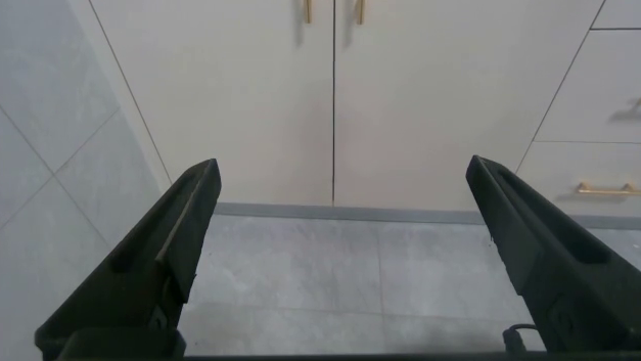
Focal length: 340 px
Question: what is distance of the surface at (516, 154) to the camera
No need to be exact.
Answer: 739mm

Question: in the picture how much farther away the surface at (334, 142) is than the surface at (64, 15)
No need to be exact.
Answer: 197mm

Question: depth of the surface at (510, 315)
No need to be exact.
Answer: 786mm

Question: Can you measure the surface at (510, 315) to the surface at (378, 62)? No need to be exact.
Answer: 664mm

